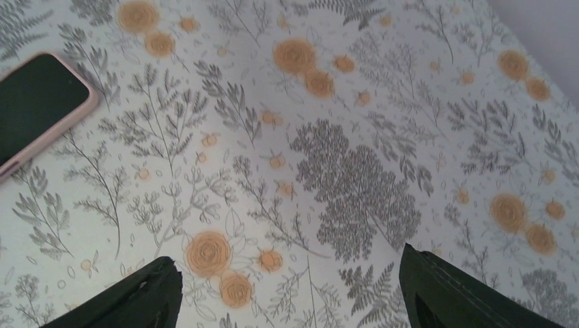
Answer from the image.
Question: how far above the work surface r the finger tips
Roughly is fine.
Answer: about 18 cm

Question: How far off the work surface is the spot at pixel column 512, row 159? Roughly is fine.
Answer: about 0 cm

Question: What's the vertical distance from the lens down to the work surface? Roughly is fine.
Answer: about 28 cm

